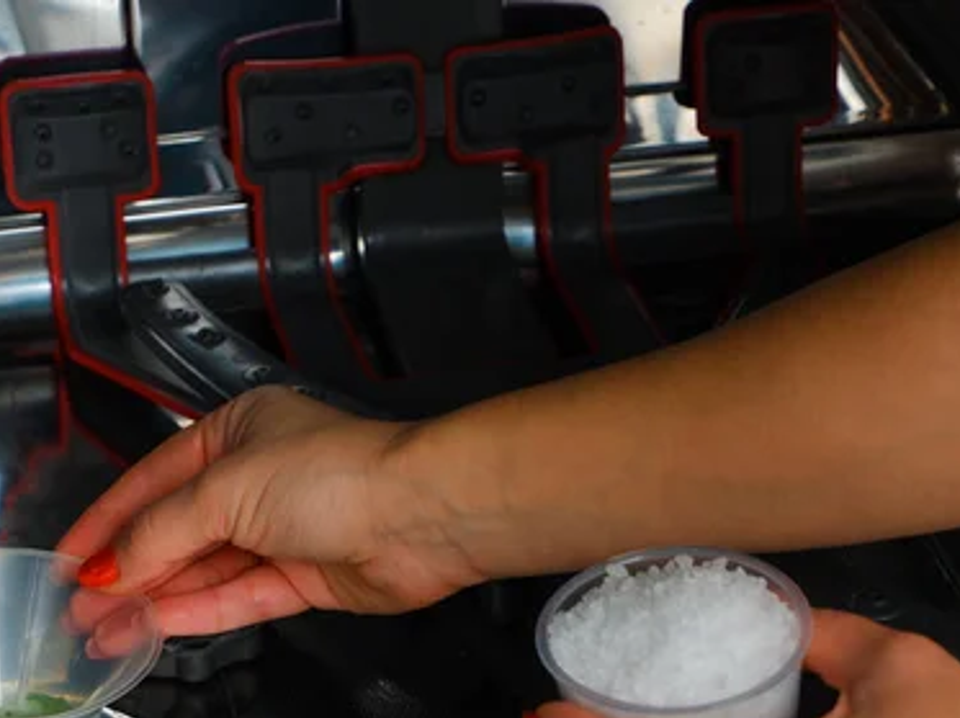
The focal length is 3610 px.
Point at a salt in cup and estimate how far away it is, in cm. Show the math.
Location: (701, 716)
Opposite edges: (539, 621), (801, 678)
Size in the image = sqrt((801 - 539)^2 + (678 - 621)^2) = 268 px
Actual size: about 7.7 cm
Depth = focal length * actual size / size in the image = 3610 * 7.7 / 268 = 103.7 cm
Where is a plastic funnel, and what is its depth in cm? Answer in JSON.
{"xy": [1, 654], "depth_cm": 115.6}
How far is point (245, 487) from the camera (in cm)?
113.2
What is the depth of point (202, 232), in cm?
132.9
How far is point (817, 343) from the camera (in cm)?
108.4
